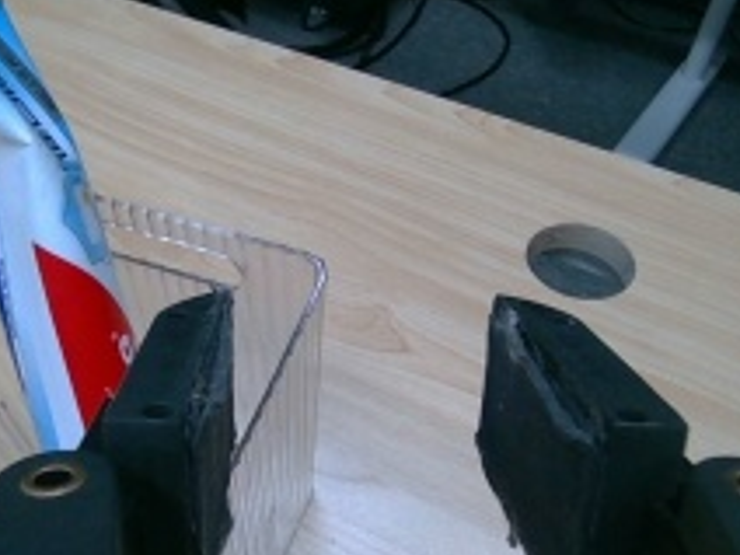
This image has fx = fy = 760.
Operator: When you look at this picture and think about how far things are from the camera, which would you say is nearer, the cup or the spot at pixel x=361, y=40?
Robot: Not in this picture
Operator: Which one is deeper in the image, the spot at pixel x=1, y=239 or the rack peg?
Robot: No rack peg visible
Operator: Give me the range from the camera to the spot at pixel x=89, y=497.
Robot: 6.4 cm
